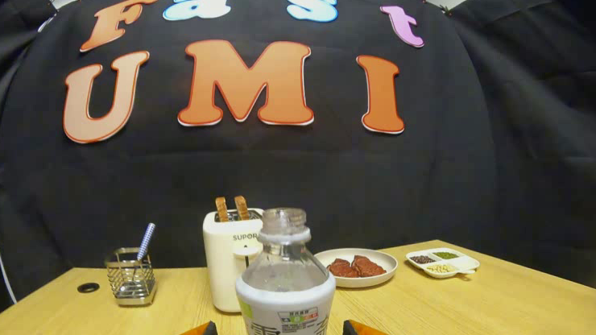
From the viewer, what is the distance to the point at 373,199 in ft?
2.37

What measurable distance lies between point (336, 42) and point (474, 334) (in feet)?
2.93

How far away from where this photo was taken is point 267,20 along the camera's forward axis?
2.313 feet

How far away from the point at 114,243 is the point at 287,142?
0.54m

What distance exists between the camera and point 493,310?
283mm

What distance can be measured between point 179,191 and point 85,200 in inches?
10.76

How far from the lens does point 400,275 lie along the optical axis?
490 mm

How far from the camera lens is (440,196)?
0.81 m

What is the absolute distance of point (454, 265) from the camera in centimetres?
48.3

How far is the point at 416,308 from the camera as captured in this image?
0.34 metres

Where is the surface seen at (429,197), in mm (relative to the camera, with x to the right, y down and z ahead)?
(434, 95, 791)

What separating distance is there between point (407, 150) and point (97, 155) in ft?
2.88

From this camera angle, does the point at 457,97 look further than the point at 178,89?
Yes

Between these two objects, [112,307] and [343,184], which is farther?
[343,184]

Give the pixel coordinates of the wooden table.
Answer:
(508, 312)

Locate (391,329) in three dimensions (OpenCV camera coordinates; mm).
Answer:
(137, 250, 285)

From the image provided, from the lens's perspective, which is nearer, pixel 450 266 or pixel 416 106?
pixel 450 266

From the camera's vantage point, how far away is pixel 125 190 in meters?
0.55
